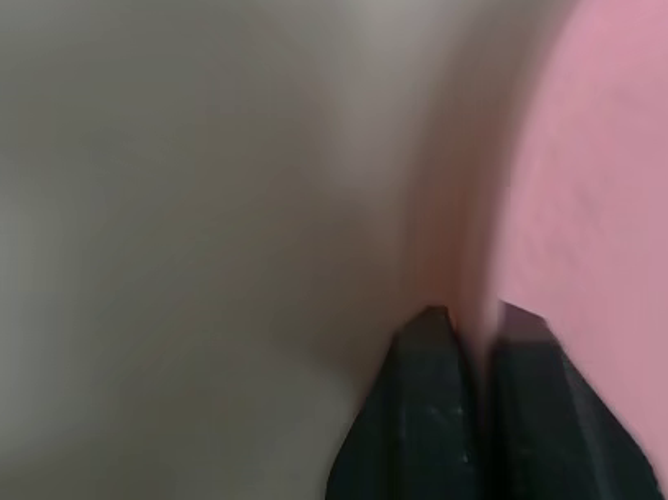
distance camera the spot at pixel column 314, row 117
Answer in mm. Maybe 117 millimetres.
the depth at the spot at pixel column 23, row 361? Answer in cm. Its depth is about 8.8 centimetres.
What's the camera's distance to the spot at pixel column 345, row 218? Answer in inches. 4.5 inches.
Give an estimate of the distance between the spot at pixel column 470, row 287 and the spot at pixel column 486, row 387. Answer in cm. 2.0 centimetres
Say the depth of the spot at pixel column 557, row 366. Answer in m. Roughly 0.072 metres from the viewpoint.
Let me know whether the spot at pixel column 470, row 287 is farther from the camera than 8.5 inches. no
